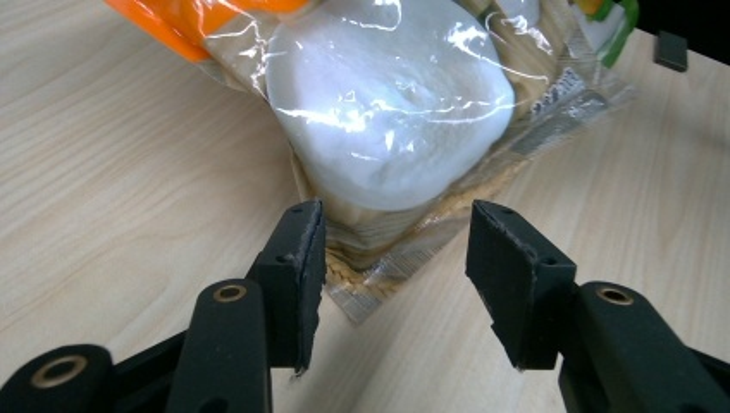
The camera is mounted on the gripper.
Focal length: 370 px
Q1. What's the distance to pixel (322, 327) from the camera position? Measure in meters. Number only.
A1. 0.132

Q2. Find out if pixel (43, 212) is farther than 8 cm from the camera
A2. yes

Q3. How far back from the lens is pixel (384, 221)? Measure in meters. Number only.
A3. 0.133

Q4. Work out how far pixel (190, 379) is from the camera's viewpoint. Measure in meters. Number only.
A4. 0.049

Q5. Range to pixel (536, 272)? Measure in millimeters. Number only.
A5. 70

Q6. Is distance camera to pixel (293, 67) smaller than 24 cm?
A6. yes

